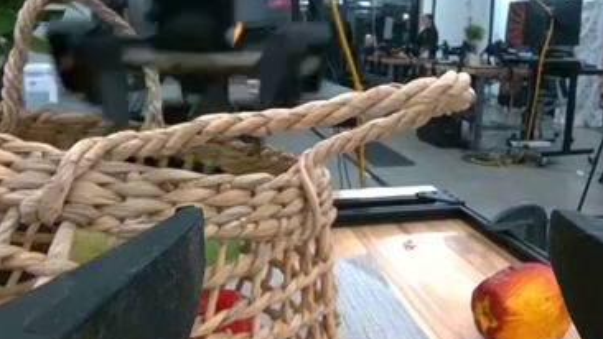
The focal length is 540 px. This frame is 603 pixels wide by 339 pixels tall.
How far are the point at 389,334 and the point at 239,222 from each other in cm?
30.9

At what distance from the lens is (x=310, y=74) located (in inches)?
14.87

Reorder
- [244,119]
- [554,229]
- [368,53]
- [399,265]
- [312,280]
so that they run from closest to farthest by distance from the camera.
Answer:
[554,229] < [244,119] < [312,280] < [399,265] < [368,53]

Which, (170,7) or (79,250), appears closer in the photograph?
(79,250)

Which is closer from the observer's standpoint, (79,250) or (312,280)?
(79,250)

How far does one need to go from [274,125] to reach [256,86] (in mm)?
177

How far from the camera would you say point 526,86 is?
15.984ft

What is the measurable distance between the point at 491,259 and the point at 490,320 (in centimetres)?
21.8

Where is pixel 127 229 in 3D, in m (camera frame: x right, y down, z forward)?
(-0.065, 0.022, 0.208)

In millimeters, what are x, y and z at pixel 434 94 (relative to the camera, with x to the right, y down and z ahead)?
(50, -28, 194)

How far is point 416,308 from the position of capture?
54.5 centimetres

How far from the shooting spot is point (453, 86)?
0.633 feet

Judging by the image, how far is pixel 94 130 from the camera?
39.8 centimetres

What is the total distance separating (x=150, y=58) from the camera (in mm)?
356

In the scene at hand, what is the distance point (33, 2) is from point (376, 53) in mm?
5520

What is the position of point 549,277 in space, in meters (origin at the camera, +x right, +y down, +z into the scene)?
(0.225, 0.098, 0.474)

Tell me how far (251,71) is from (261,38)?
2.5 cm

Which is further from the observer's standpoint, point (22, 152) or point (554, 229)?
point (22, 152)

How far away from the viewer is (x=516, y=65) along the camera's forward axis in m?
4.74

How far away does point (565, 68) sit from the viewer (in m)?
4.49

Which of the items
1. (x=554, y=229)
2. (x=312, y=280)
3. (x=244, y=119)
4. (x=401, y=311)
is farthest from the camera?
(x=401, y=311)

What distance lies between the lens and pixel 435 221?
803mm
